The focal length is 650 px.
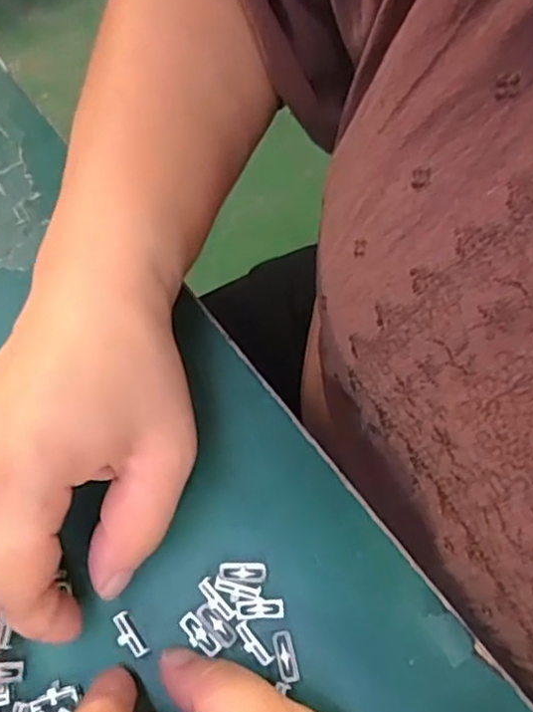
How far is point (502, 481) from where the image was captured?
8.23 inches

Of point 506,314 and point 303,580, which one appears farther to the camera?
point 303,580

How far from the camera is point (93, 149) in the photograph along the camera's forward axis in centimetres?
25.4

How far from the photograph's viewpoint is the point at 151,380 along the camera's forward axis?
198 mm

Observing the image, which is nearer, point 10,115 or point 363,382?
point 363,382

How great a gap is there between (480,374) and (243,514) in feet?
0.32

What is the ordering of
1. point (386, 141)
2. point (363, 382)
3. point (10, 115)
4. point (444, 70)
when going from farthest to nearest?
point (10, 115) → point (363, 382) → point (386, 141) → point (444, 70)

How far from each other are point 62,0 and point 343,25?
1.29 m

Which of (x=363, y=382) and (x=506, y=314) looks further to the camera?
(x=363, y=382)

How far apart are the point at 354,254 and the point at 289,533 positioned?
0.10 meters

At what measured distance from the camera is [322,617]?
0.22m

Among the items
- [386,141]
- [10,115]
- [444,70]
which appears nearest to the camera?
[444,70]

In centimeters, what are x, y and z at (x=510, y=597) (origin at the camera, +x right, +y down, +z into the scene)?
(8.2, 8.1, 21.8)

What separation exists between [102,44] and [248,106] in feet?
0.21

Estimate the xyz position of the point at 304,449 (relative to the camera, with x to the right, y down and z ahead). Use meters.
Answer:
(0.015, 0.036, 0.249)

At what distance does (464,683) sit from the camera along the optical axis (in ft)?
0.71

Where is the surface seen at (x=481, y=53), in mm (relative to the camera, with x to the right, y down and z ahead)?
(60, -85, 193)

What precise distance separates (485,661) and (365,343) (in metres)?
0.12

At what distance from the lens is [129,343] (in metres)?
0.20

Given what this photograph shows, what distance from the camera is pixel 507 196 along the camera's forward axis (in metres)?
0.20

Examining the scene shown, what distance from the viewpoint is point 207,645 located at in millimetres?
216

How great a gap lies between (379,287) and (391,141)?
0.155 ft

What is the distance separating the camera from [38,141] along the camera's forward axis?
0.30m
